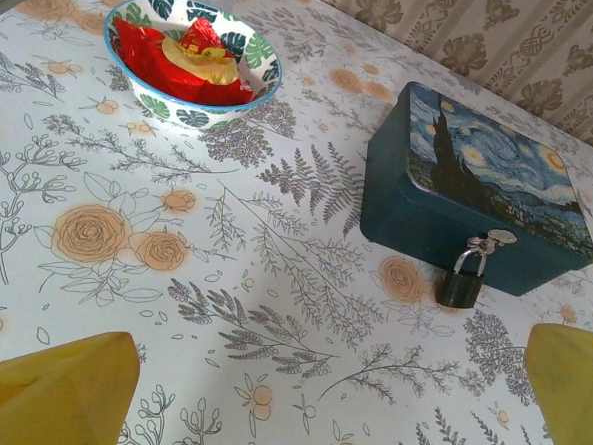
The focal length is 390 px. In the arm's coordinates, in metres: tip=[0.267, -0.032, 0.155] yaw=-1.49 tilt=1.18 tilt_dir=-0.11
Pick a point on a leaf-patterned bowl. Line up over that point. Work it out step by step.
Leaf-patterned bowl: at (258, 57)
Spot straight below the gripper: (213, 437)
Error right in the image ≈ -0.020 m, after correcting for the viewing angle (in raw pixels, the point is right of the landing spot)
Error up in the image ≈ 0.260 m
Image right, in the arm's axes = (cos(yaw), sin(yaw)) = (cos(-1.49), sin(-1.49)) = (0.081, -0.997)
Image up, in the arm's axes = (-sin(yaw), cos(yaw)) = (0.997, 0.081)
Move = error right × image right + error up × image up = -0.020 × (0.081, -0.997) + 0.260 × (0.997, 0.081) = (0.258, 0.041) m
Goal = tip + move = (0.267, -0.032) + (0.258, 0.041) = (0.525, 0.009) m
Distance to move = √(0.258² + 0.041²) = 0.261 m
Lined up before moving (within 0.02 m)? 0.261 ≥ 0.02, so no
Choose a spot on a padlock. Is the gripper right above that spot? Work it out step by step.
Padlock: at (459, 287)
Spot straight below the gripper: (213, 437)
Error right in the image ≈ 0.161 m
Error up in the image ≈ 0.104 m
Image right, in the arm's axes = (cos(yaw), sin(yaw)) = (cos(-1.49), sin(-1.49)) = (0.081, -0.997)
Image up, in the arm's axes = (-sin(yaw), cos(yaw)) = (0.997, 0.081)
Move = error right × image right + error up × image up = 0.161 × (0.081, -0.997) + 0.104 × (0.997, 0.081) = (0.117, -0.152) m
Goal = tip + move = (0.267, -0.032) + (0.117, -0.152) = (0.384, -0.184) m
Distance to move = √(0.117² + (-0.152)²) = 0.192 m
Lined up (within 0.02 m)? 0.192 ≥ 0.02, so no
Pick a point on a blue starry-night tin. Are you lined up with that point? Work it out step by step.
Blue starry-night tin: at (480, 190)
Spot straight below the gripper: (213, 437)
Error right in the image ≈ 0.152 m
Error up in the image ≈ 0.155 m
Image right, in the arm's axes = (cos(yaw), sin(yaw)) = (cos(-1.49), sin(-1.49)) = (0.081, -0.997)
Image up, in the arm's axes = (-sin(yaw), cos(yaw)) = (0.997, 0.081)
Move = error right × image right + error up × image up = 0.152 × (0.081, -0.997) + 0.155 × (0.997, 0.081) = (0.167, -0.139) m
Goal = tip + move = (0.267, -0.032) + (0.167, -0.139) = (0.434, -0.171) m
Distance to move = √(0.167² + (-0.139)²) = 0.217 m
Lined up (within 0.02 m)? 0.217 ≥ 0.02, so no
